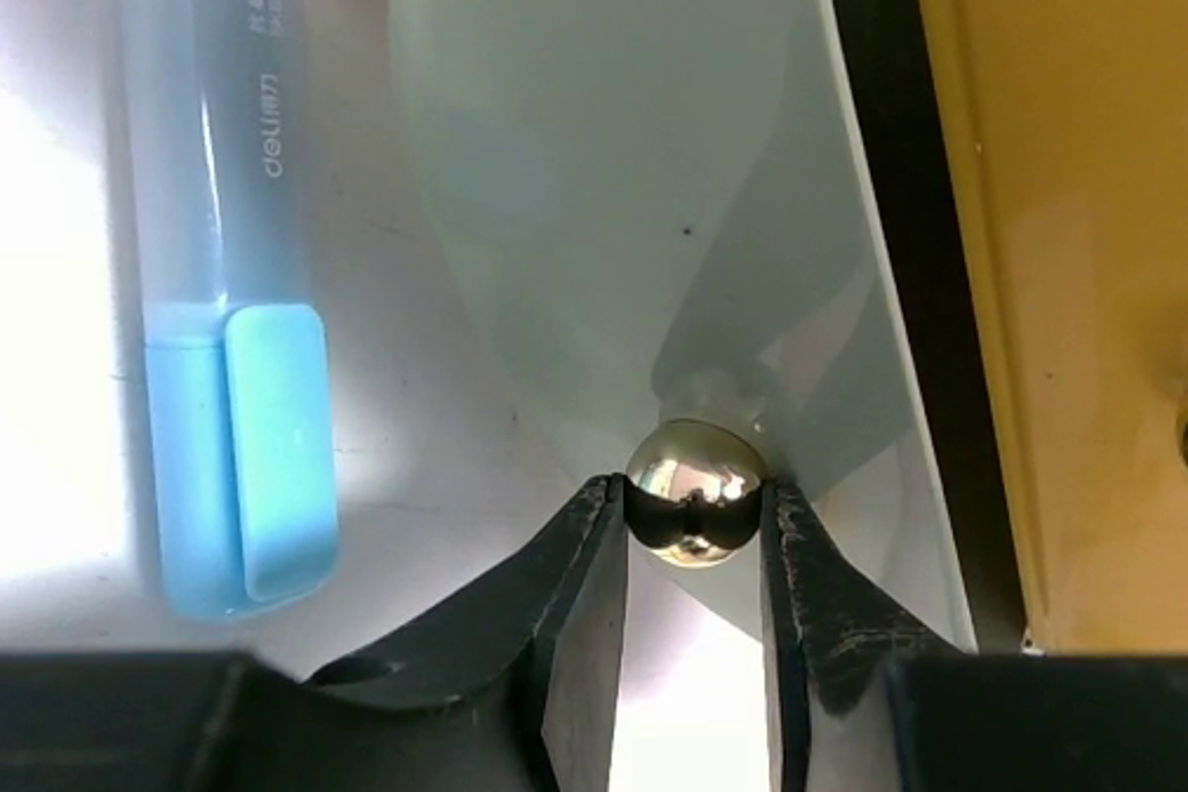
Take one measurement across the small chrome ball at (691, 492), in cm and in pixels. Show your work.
Actual size ≈ 2.2 cm
Opposite edges: (680, 564), (703, 425)
Size in the image = √((703 - 680)² + (564 - 425)²) = 141 px
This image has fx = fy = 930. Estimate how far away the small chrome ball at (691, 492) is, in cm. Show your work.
Distance = focal length · actual size / size in the image = 930 · 2.2 / 141 = 14.5 cm
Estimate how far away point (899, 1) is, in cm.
9.7
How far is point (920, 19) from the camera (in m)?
0.101
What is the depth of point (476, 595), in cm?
9.5
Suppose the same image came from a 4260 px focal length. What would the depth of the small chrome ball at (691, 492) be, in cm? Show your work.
Distance = focal length · actual size / size in the image = 4260 · 2.2 / 141 = 66.5 cm
